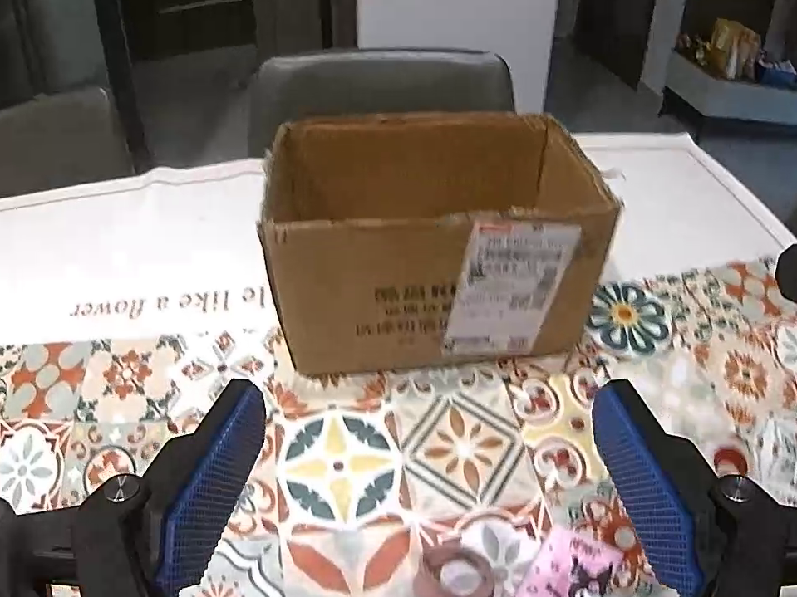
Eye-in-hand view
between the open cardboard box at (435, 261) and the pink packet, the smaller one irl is the pink packet.
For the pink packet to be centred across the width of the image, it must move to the left.
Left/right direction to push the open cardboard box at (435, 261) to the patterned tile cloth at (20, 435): left.
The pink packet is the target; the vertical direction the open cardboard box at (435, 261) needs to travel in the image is down.
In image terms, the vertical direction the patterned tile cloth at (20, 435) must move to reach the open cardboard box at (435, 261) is up.
